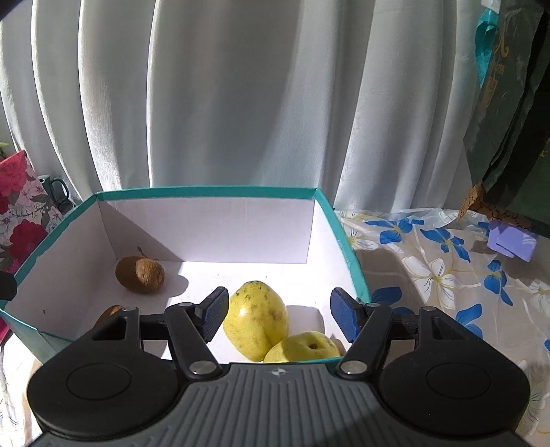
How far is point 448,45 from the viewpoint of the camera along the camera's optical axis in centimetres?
26.8

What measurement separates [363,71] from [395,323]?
389mm

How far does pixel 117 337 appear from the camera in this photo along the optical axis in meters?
0.072

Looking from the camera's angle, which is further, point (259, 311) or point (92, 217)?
point (92, 217)

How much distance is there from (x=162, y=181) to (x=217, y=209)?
199 mm

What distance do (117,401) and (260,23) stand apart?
431 mm

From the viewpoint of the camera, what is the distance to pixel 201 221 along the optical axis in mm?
297

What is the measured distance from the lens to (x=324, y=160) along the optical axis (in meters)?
0.424

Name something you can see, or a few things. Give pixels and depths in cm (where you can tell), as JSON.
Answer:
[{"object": "dark green bag", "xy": [508, 120]}, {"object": "spotted yellow fruit", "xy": [256, 319], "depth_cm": 19.5}]

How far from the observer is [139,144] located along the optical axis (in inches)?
15.05

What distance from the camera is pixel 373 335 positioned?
0.071 metres

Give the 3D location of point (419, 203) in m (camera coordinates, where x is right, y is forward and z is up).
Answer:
(0.282, 0.456, 0.056)

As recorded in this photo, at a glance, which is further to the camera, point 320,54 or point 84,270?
point 320,54

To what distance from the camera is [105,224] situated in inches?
11.44

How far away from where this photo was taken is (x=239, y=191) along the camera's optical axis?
0.279 m

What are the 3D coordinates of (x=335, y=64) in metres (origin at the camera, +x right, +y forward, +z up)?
(0.088, 0.325, 0.254)

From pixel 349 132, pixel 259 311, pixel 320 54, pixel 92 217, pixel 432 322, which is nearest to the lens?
pixel 432 322

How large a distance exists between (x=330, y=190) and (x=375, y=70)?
0.758 ft
